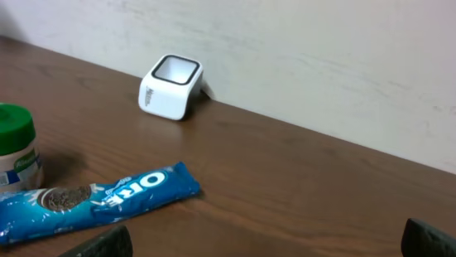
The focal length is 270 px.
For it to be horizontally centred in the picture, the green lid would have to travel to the right.
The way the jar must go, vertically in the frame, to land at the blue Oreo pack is down.
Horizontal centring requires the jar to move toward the right.
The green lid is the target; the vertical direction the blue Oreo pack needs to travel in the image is up.
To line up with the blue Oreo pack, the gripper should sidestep left.
